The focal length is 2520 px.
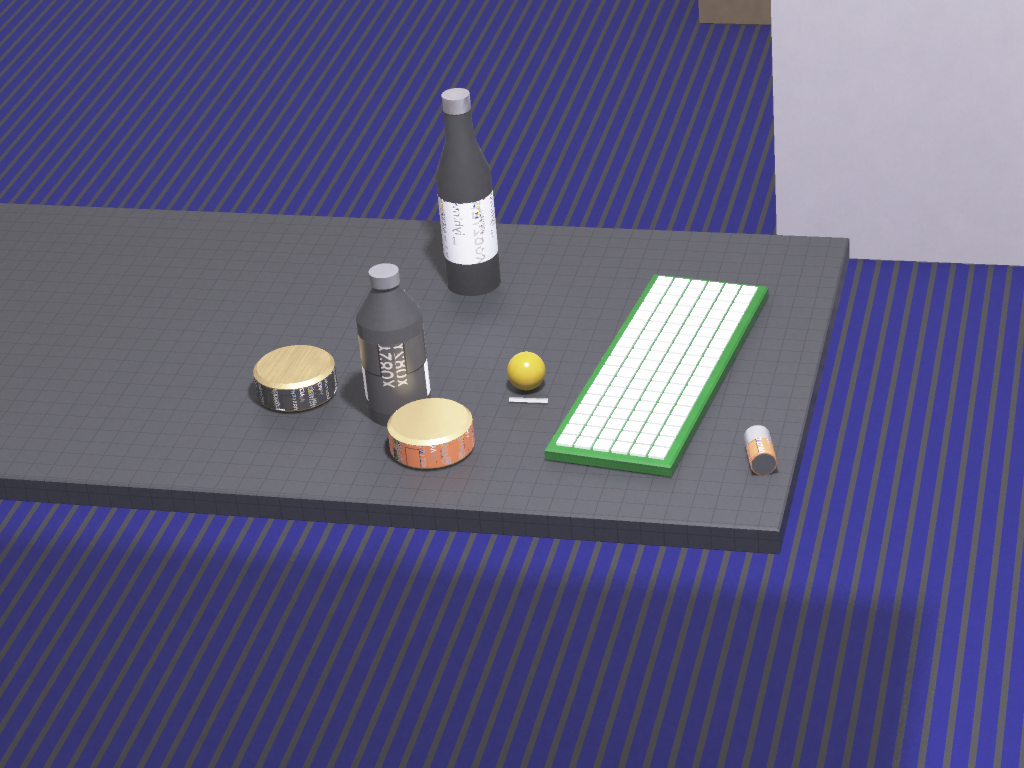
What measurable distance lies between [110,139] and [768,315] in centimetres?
293.0

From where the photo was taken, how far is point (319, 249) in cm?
290.3

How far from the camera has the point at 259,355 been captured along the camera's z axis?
271.0 centimetres

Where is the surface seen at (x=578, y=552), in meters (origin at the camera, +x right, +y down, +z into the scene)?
(0.104, 0.264, 3.961)

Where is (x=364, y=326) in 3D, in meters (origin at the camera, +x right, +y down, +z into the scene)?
(-0.147, -0.057, 2.516)

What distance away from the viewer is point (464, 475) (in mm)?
2483

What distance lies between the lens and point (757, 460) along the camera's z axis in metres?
2.43

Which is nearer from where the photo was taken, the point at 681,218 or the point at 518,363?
the point at 518,363

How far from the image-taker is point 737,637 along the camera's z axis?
374.7 centimetres

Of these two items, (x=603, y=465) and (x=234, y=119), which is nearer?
(x=603, y=465)

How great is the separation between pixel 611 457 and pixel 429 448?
0.587ft

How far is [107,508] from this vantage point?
417.0 cm

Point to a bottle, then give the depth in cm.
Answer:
[466,203], 272.3 cm

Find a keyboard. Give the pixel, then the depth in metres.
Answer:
(658, 376), 2.579 metres

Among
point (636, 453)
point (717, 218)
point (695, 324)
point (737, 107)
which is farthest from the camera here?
point (737, 107)

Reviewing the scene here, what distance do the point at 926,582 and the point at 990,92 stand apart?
1040 millimetres

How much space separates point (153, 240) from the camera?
2.95m

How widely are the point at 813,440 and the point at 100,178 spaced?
177.5 centimetres

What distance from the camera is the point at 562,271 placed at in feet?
9.23
